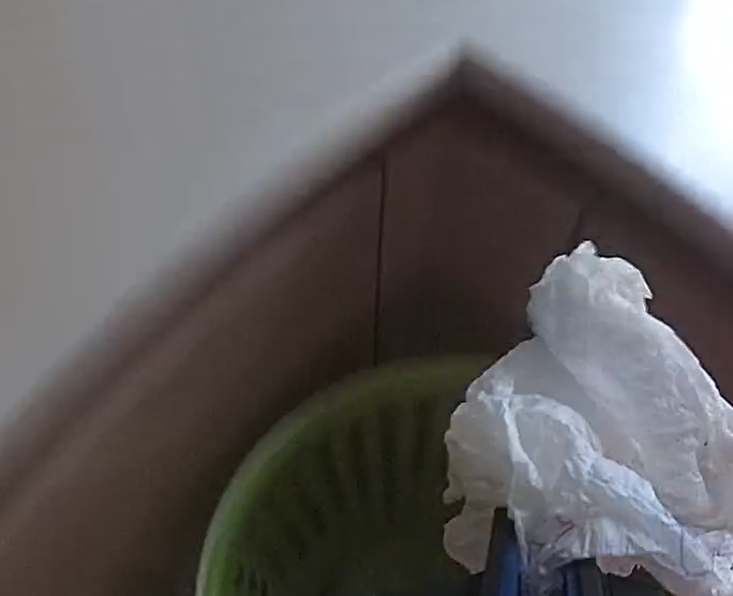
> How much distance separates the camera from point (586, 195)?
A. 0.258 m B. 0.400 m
A. 0.258 m
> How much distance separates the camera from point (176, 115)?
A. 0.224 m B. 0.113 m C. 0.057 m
A. 0.224 m
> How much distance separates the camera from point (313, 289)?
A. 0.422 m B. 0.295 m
B. 0.295 m
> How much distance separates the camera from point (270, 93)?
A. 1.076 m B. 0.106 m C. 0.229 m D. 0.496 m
C. 0.229 m
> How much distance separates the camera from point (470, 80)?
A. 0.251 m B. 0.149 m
A. 0.251 m
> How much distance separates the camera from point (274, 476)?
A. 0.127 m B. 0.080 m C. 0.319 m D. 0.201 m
C. 0.319 m
